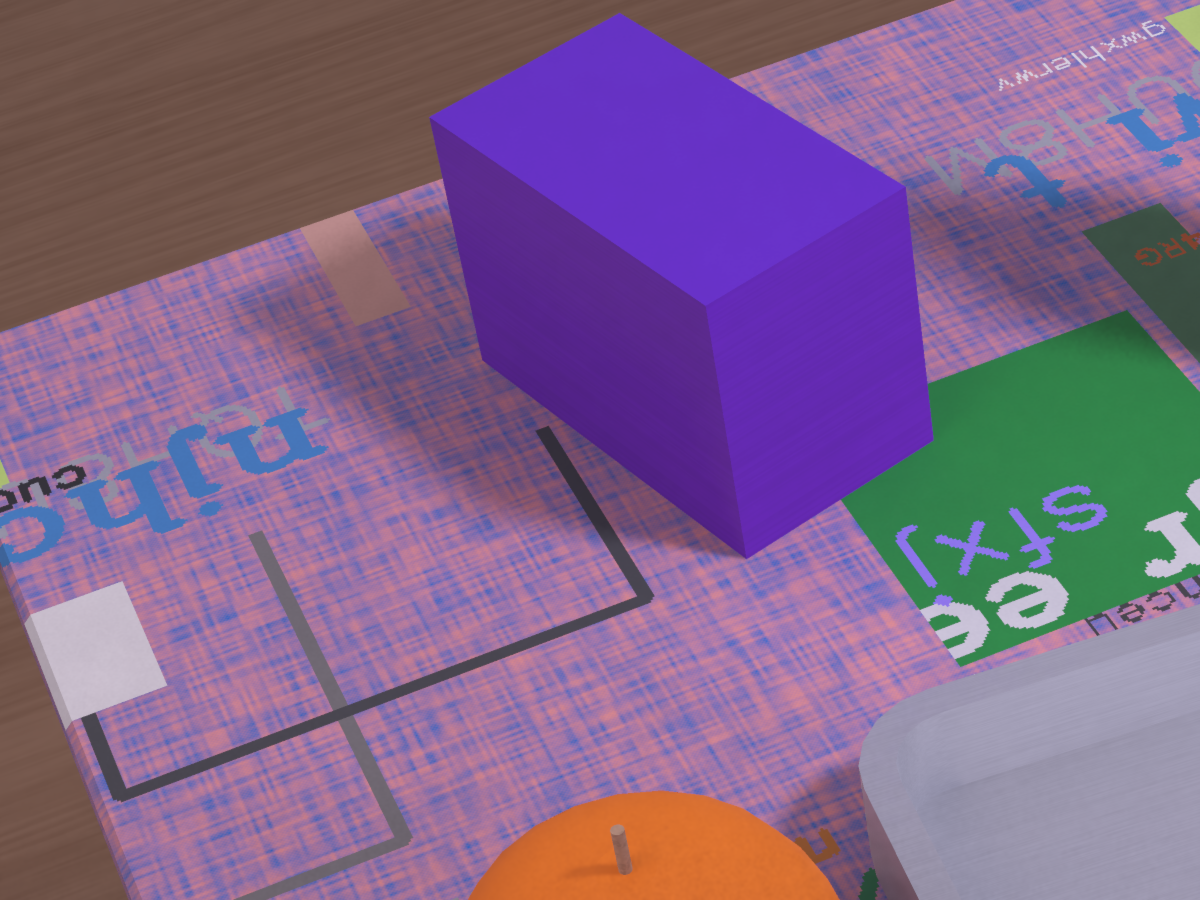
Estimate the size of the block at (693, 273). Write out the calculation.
Actual size ≈ 13.2 cm
Edges: (462, 99), (923, 446)
Apparent size = √((923 - 462)² + (446 - 99)²) = 577 px
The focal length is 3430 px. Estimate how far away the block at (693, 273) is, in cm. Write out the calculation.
Depth = focal length × actual size / apparent size = 3430 × 13.2 / 577 = 78.5 cm
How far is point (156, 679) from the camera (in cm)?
76.2
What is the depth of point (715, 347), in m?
0.725
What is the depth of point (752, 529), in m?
0.760
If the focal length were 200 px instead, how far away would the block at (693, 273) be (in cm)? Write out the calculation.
Depth = focal length × actual size / apparent size = 200 × 13.2 / 577 = 4.6 cm
